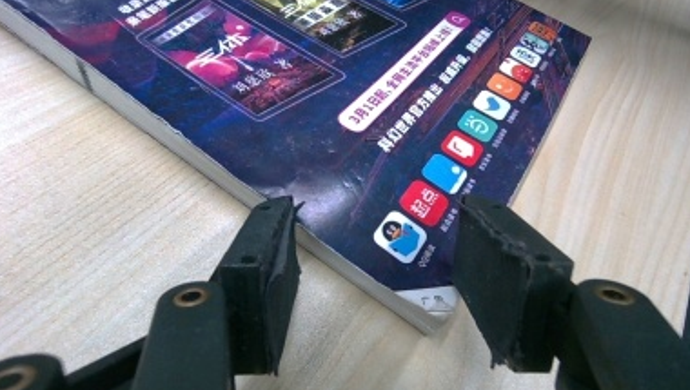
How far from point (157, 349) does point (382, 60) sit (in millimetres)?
133

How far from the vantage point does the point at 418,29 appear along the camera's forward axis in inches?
6.76

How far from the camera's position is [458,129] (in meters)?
0.139

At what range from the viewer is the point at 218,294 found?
6.4 centimetres

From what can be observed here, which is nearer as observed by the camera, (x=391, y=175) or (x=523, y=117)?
(x=391, y=175)

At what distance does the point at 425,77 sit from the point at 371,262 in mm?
85

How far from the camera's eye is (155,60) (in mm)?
132

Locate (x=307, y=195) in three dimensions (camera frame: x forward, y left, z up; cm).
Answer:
(11.2, 1.1, 0.0)

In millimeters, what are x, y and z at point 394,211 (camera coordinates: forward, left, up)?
(114, -14, -5)

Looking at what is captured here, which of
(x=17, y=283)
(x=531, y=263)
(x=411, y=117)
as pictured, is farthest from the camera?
(x=411, y=117)

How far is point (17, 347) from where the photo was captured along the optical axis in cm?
8.8

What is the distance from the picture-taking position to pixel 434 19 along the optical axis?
7.03 inches

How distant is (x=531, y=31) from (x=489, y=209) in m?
0.139

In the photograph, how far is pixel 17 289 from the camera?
9.5cm

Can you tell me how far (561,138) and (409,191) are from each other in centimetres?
8.5

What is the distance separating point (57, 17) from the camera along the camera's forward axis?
133mm

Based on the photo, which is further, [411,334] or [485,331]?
[411,334]
